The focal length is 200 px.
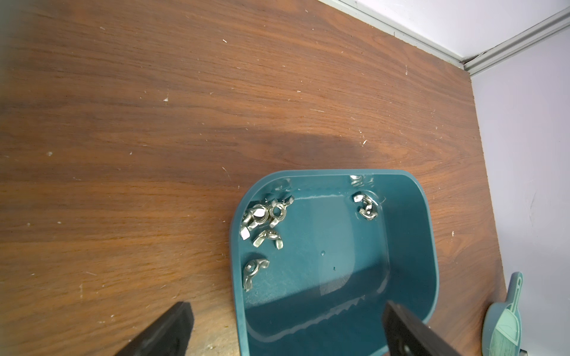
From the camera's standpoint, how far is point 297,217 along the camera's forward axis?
0.233 m

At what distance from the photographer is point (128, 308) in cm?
15.7

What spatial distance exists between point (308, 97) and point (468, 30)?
0.477 m

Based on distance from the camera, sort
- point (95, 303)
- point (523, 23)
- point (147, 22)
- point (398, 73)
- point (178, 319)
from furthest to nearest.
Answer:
point (523, 23) > point (398, 73) > point (147, 22) > point (95, 303) > point (178, 319)

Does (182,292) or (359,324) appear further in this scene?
(359,324)

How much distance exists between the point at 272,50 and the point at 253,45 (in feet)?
0.084

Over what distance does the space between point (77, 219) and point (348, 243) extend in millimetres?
271

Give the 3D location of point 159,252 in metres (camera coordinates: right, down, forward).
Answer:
(-0.108, 0.047, 0.171)

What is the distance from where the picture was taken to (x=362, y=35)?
1.130 feet

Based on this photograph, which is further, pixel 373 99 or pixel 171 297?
pixel 373 99

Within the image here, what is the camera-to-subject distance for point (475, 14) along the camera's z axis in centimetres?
41.3

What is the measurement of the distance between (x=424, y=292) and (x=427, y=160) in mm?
258

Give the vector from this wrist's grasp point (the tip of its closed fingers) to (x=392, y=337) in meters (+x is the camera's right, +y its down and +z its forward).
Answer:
(0.045, 0.007, -0.010)

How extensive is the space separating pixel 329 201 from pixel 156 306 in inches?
8.01

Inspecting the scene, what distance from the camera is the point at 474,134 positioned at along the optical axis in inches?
20.87

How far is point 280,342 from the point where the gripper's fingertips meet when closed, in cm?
13.8

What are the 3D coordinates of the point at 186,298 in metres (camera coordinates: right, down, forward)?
(-0.087, 0.086, 0.176)

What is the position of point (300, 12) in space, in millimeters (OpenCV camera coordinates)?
(22, -239, 283)

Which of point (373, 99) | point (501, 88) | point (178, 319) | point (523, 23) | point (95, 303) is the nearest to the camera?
point (178, 319)

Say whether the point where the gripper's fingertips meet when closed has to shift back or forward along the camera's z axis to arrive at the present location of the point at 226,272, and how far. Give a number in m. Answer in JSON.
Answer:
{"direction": "forward", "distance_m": 0.099}

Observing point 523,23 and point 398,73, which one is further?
point 523,23

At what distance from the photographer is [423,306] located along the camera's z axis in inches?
9.35

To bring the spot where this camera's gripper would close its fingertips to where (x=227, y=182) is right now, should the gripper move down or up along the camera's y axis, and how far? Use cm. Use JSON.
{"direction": "up", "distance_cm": 6.0}

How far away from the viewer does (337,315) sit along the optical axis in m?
0.240

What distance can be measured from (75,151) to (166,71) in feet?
0.325

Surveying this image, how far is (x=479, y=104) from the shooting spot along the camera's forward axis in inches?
21.76

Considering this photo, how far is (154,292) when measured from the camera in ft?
0.545
